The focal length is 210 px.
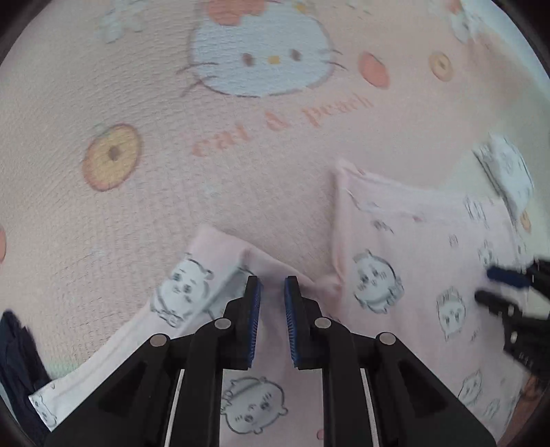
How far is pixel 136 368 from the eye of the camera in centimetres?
4.9

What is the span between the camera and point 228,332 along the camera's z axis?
70 millimetres

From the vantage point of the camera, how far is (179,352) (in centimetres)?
6.3

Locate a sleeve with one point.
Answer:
(193, 285)

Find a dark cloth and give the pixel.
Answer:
(17,360)

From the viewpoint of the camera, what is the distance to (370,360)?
62 millimetres

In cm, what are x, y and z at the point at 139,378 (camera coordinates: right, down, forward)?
(-4.7, 5.2, 4.8)

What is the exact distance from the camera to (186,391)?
0.042 meters

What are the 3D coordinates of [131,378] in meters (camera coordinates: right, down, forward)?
(-0.048, 0.051, 0.045)

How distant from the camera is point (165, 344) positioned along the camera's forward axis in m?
0.062

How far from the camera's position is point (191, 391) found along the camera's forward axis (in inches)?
1.67

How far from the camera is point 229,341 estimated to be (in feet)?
0.229

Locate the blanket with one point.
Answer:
(171,120)
